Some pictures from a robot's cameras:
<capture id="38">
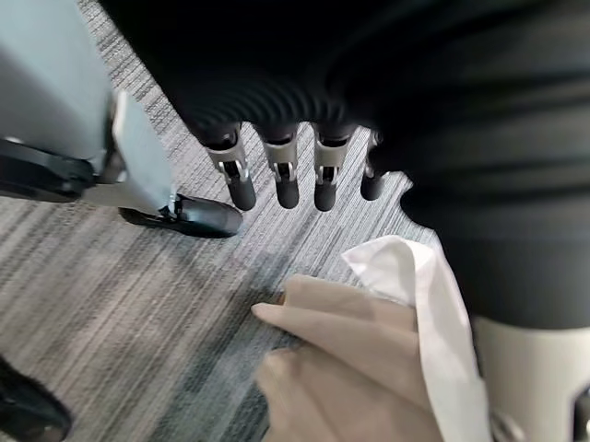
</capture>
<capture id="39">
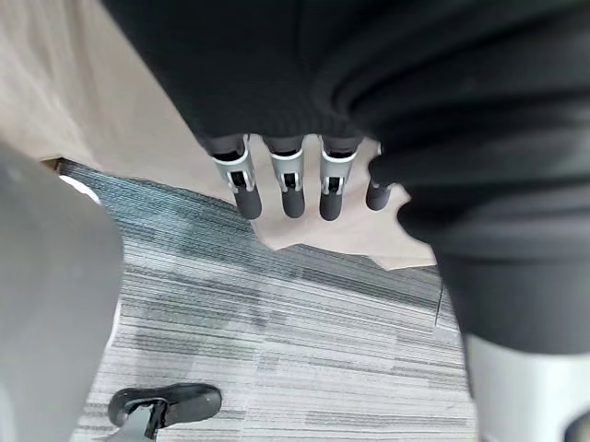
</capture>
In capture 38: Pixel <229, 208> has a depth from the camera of 49.4 cm.
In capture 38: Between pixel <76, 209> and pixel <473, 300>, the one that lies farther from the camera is pixel <76, 209>.
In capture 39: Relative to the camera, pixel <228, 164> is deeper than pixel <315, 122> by 4.6 cm.
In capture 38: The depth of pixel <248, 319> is 48.7 cm.
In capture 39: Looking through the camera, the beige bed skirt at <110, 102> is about 19.9 cm away.
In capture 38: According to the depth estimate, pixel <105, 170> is 18.9 cm from the camera.
